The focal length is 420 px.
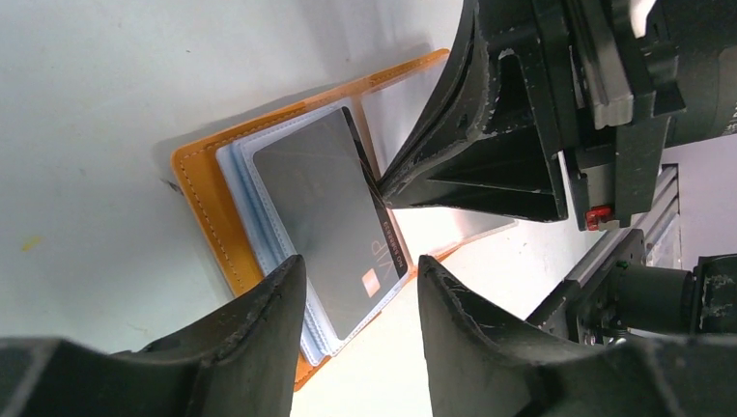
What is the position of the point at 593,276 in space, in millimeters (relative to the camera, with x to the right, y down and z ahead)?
(212, 64, 389)

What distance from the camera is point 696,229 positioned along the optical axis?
2.053ft

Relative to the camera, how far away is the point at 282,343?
0.101 metres

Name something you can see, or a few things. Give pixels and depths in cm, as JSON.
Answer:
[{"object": "holder", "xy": [196, 194], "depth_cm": 14.2}]

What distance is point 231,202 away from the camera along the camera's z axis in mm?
150

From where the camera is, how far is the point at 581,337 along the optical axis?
1.175 ft

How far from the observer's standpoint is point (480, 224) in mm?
232

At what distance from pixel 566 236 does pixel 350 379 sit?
24.8cm

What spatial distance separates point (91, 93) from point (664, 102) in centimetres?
15.0

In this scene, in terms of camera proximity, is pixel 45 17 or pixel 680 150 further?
pixel 680 150

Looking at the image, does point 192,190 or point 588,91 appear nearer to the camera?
point 588,91

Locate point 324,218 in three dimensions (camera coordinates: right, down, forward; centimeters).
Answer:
(-1.8, 0.4, 16.9)

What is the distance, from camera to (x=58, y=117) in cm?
11.9

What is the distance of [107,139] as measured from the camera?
0.127 m

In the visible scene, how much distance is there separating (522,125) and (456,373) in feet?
0.238

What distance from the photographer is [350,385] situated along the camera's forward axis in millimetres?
195

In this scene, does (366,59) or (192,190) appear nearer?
(192,190)

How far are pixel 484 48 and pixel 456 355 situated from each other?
67 millimetres
